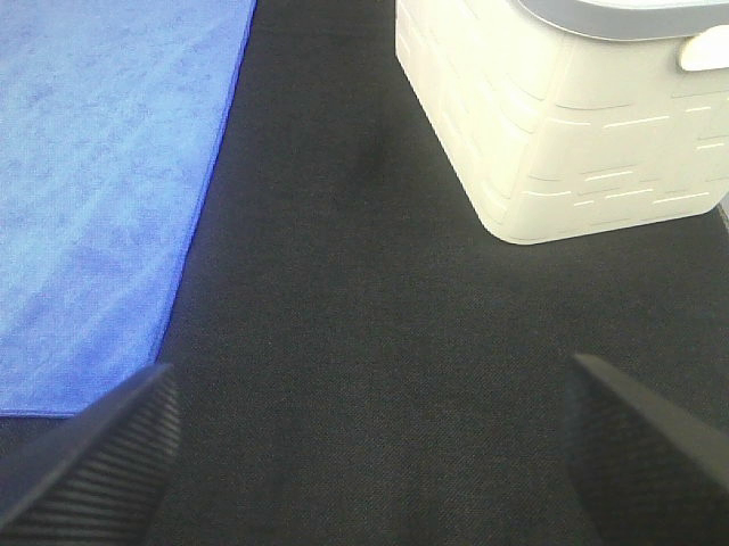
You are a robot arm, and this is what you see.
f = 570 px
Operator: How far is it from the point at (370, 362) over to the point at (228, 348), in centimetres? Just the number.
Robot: 10.0
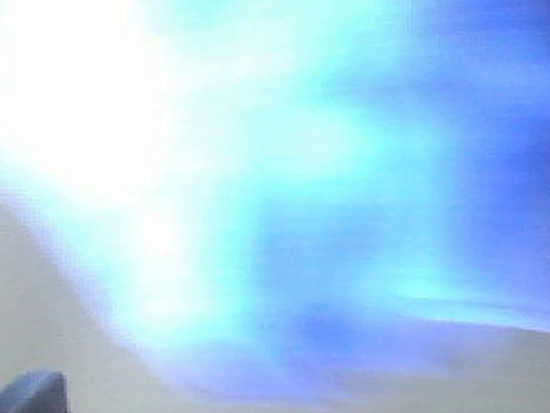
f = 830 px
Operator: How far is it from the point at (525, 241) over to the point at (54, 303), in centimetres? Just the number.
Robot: 24.9
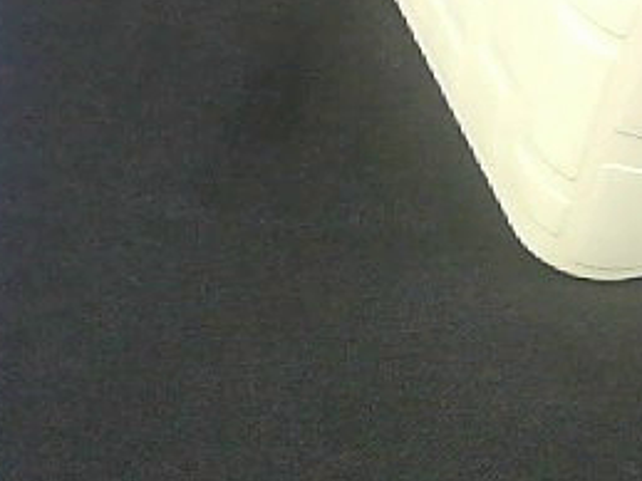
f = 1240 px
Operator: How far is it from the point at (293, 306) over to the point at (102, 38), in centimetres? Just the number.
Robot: 16.6
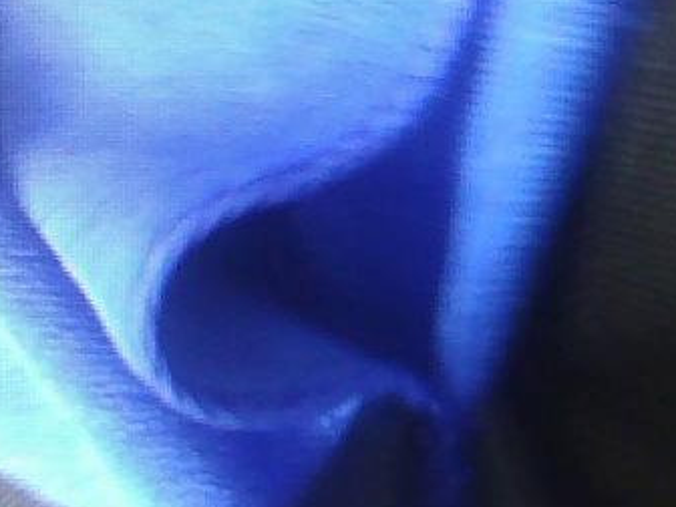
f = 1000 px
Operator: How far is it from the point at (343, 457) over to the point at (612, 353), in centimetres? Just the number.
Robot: 3.6
